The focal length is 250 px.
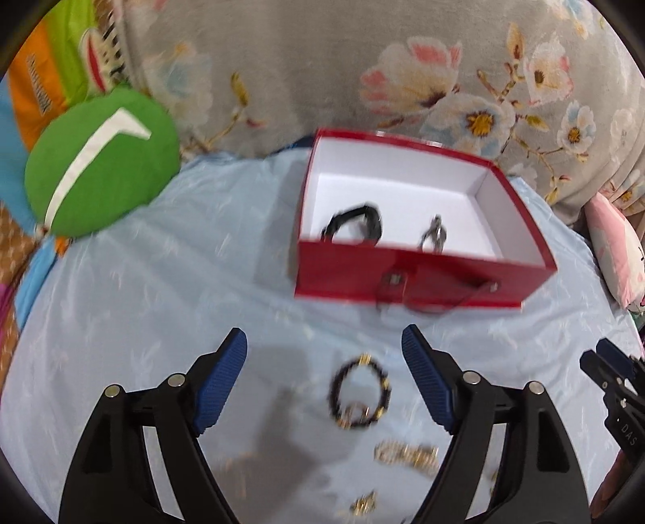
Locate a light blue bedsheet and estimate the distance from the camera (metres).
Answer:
[169, 250], 0.295 metres

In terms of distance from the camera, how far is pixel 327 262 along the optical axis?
0.225 m

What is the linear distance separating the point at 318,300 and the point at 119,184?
0.412m

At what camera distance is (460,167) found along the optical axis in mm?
371

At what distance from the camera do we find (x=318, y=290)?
266 mm

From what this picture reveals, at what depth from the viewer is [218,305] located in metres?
0.249

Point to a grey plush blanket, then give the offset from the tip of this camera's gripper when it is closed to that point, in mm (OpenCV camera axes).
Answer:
(306,61), offset (-26, -368, 183)

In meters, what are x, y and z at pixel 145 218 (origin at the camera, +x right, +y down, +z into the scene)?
(-0.302, -0.074, 0.340)

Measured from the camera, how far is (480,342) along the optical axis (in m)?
0.238

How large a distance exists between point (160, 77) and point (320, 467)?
637mm

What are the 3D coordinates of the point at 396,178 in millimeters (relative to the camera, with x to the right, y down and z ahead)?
(130, -146, 409)

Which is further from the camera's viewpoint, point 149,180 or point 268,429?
point 149,180

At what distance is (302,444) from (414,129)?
1.731 feet

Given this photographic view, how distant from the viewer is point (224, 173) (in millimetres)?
412

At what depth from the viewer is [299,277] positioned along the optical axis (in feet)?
0.844

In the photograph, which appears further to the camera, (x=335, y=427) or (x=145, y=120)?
(x=145, y=120)

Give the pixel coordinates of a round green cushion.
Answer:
(101, 161)

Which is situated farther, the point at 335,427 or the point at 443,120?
the point at 443,120

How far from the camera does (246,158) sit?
484 mm

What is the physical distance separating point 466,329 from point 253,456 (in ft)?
0.849
